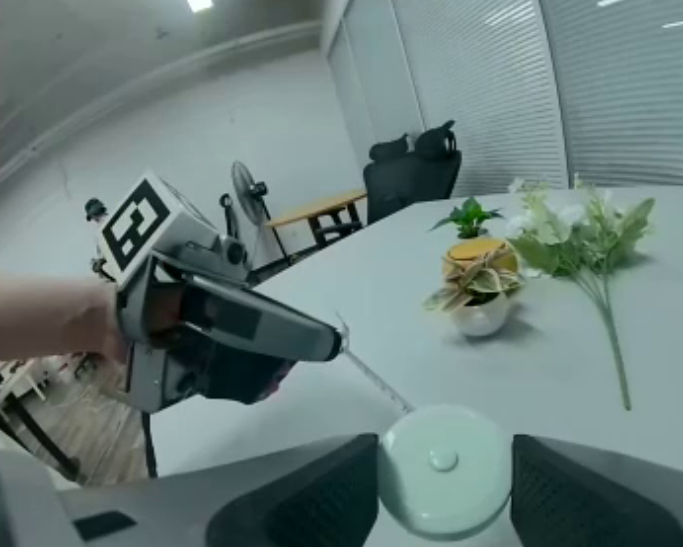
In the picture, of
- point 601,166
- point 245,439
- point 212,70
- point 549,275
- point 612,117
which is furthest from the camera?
point 212,70

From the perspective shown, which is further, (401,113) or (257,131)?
(257,131)

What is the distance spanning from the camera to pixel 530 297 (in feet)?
0.999

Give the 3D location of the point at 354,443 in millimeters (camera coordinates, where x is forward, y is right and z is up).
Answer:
(95, 2, -58)

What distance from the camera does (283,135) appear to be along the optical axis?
3929mm

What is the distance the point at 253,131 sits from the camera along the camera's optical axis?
12.743 feet

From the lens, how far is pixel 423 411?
0.109m

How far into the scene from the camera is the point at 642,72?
44.3 cm

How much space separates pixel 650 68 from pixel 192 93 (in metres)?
4.654

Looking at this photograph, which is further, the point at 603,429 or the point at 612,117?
the point at 612,117

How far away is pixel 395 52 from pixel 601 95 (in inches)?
63.70

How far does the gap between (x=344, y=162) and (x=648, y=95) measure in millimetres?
3809

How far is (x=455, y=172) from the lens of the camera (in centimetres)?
113.2

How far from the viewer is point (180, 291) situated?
208 millimetres

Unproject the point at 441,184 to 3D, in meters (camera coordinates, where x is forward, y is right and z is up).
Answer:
(1.219, 0.413, 0.393)

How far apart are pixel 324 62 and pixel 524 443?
475.2 cm

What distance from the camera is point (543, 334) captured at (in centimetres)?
24.0

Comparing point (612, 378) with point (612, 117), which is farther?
point (612, 117)

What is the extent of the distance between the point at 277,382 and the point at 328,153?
4148 millimetres

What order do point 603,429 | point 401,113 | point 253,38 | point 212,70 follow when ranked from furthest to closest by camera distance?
point 212,70 > point 253,38 > point 401,113 > point 603,429

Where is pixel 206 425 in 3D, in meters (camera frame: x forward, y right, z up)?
(0.339, -0.169, -0.174)

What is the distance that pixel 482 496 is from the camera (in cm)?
8.0

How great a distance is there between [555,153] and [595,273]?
34.48 inches
